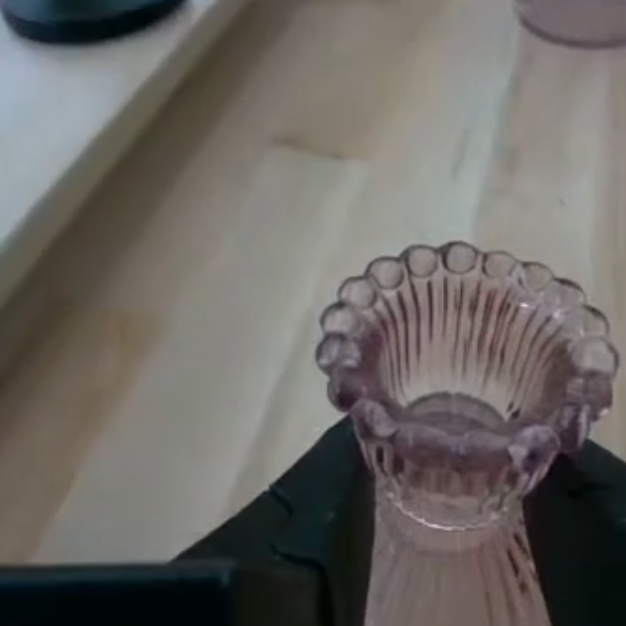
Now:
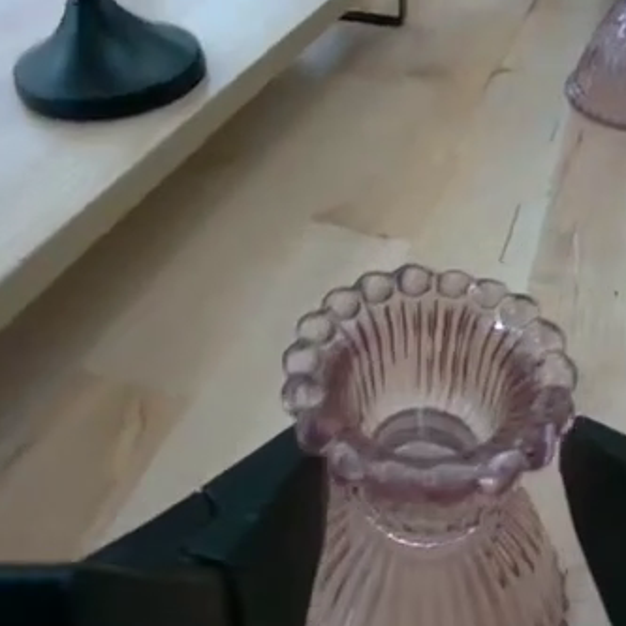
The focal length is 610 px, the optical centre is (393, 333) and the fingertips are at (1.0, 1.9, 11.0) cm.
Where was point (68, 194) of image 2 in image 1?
[62, 119]
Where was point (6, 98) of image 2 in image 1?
out of view
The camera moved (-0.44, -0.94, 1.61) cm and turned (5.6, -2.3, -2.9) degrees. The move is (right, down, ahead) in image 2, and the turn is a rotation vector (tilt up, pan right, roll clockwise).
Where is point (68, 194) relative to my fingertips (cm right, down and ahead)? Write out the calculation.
In image 1: (62, 119)
Lens distortion: too large to triangulate
Depth ≈ 18.5 cm
Right of the camera = (x - centre x) * depth / focal length = (68 - 393) * 18.5 / 610 = -9.9 cm
Down from the camera = (y - centre y) * depth / focal length = (194 - 333) * 18.5 / 610 = -4.2 cm
Offset = (right, down, depth) - fingertips = (-9.9, -4.2, 18.5) - (1.0, 1.9, 11.0) = (-10.9, -6.1, 7.5) cm
Between the fingers? no
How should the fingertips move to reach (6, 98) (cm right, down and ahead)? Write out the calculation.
In image 1: out of view, so can't triangulate
Depth ≈ 22.4 cm
Right of the camera ≈ -14.4 cm
Down from the camera ≈ -8.7 cm
Offset = (right, down, depth) - fingertips = (-14.4, -8.7, 22.4) - (1.0, 1.9, 11.0) = (-15.4, -10.6, 11.4) cm
Between the fingers? no
